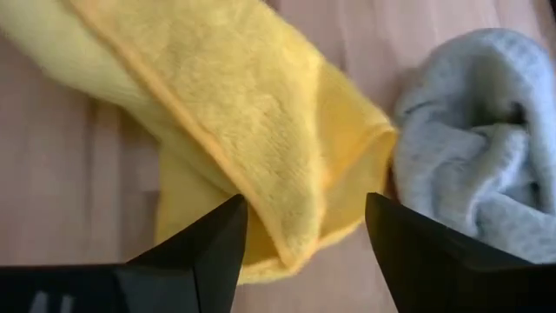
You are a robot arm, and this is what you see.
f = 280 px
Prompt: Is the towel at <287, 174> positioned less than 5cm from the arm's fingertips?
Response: yes

